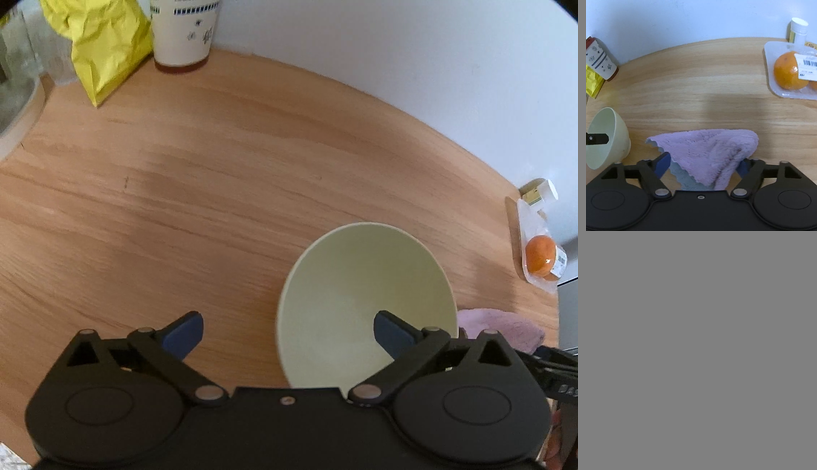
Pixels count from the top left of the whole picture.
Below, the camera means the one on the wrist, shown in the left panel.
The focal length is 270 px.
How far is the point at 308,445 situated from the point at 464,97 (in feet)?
1.243

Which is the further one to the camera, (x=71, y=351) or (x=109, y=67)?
(x=109, y=67)

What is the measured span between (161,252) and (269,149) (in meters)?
0.124

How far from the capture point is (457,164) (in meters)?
0.301

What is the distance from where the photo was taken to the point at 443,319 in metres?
0.148

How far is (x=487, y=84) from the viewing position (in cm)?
21.7

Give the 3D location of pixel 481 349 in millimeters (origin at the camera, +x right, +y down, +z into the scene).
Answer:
(64, 34, 68)

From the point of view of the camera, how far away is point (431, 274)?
15.3 centimetres

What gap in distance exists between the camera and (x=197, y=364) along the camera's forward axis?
156mm

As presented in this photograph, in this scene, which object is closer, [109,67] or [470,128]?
[109,67]

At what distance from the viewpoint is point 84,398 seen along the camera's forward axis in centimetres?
4.6

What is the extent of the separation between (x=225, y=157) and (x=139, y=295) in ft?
0.413

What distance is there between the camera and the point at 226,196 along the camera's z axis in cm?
20.0

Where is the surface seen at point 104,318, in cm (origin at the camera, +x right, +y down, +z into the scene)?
(-12.2, 4.7, 14.7)

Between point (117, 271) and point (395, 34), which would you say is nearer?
point (117, 271)

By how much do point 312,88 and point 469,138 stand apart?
0.241 metres

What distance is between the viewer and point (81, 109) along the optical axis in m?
0.187
